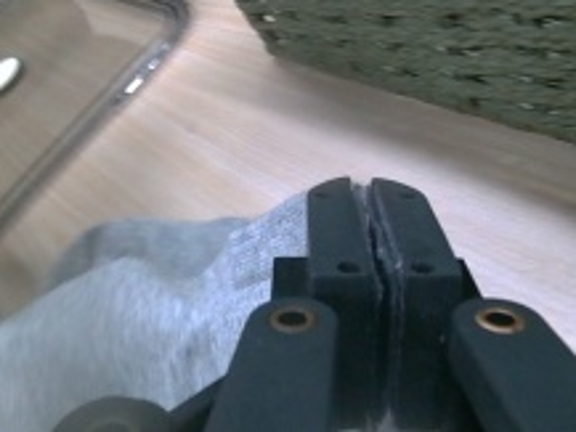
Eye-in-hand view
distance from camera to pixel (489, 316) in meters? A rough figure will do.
~0.07 metres
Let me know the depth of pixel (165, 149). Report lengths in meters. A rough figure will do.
~0.28 metres
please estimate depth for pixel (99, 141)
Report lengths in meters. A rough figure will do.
~0.31 metres
